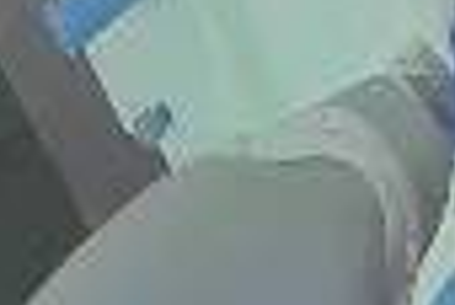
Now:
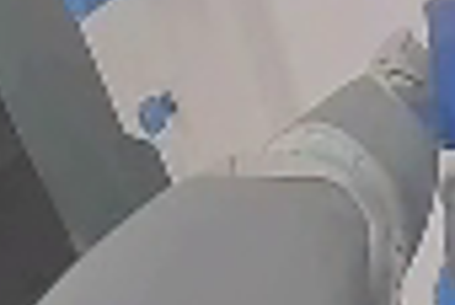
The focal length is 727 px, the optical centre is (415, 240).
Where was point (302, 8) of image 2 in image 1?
[292, 43]
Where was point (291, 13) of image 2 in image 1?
[281, 46]
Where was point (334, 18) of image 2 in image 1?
[324, 58]
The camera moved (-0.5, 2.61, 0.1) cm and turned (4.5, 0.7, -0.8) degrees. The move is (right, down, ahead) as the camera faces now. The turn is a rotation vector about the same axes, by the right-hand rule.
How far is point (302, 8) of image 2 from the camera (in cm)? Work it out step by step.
In image 1: (292, 43)
Lens distortion: too large to triangulate
Depth ≈ 22.0 cm
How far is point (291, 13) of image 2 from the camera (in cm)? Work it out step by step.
In image 1: (281, 46)
Lens distortion: too large to triangulate
Depth ≈ 22.5 cm
